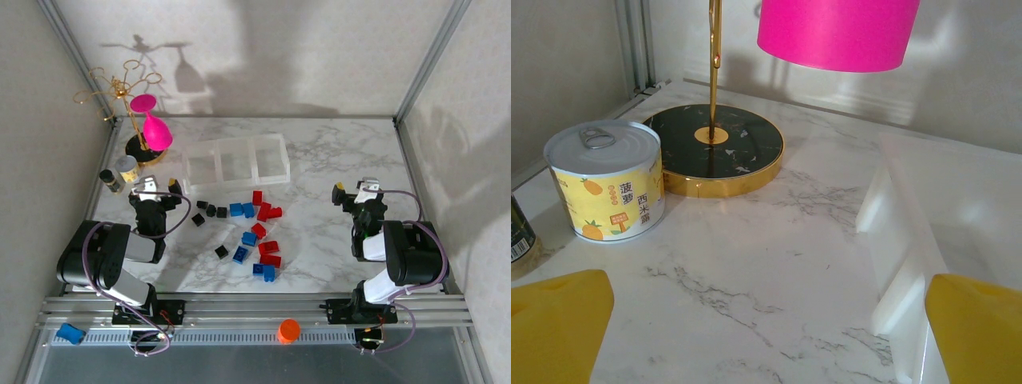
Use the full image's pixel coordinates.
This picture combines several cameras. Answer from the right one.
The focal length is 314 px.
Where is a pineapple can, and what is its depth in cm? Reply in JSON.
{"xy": [607, 180], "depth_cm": 19.9}
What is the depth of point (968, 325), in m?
0.076
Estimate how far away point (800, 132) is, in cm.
40.1
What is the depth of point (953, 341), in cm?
8.2
